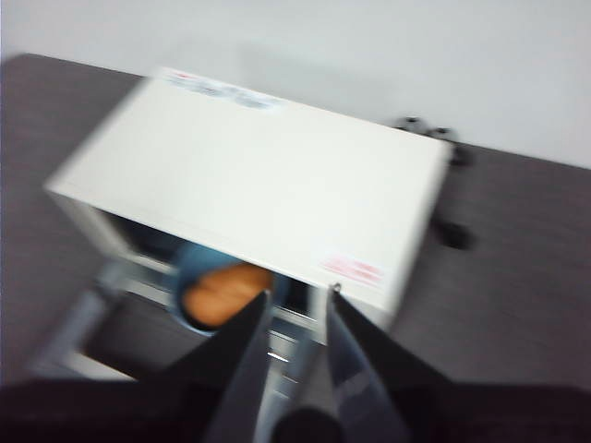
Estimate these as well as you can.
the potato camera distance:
42.1 cm.
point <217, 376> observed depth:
8.0 cm.
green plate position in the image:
Not in the image.
